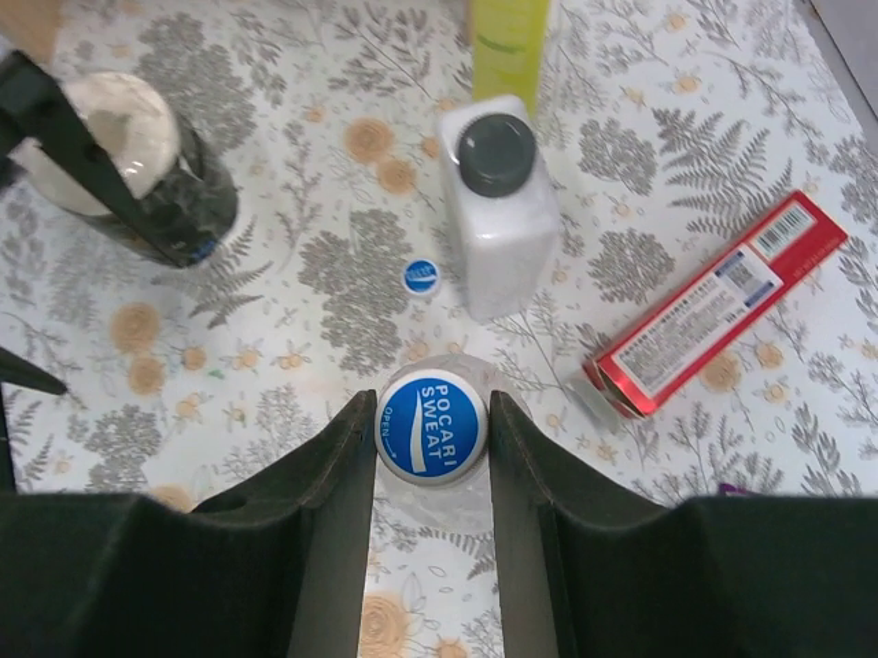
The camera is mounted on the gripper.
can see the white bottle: yes
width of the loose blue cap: 0.027 m
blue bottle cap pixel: (431, 437)
